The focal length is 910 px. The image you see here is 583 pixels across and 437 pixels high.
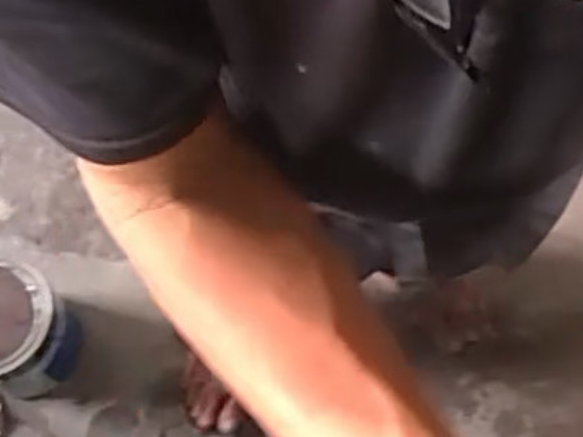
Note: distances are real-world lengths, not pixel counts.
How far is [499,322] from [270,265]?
114.1 centimetres

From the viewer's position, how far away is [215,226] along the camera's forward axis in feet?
1.266

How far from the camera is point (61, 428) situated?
1.298 m

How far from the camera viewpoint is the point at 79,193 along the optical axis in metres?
1.406

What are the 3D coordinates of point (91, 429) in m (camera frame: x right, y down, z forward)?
(-0.283, 0.298, 1.280)

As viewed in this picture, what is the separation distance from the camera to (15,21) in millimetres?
292

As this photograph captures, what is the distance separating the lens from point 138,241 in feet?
1.291

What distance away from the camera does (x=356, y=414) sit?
1.203ft

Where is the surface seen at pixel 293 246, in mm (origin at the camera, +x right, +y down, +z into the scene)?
(1, 12, 387)

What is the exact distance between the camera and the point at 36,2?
28.2cm

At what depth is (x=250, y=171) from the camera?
15.31 inches

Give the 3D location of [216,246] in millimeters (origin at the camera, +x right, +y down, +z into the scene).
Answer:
(-32, 12, 384)

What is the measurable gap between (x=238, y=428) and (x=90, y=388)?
225 mm

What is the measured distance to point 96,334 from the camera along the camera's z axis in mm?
1334
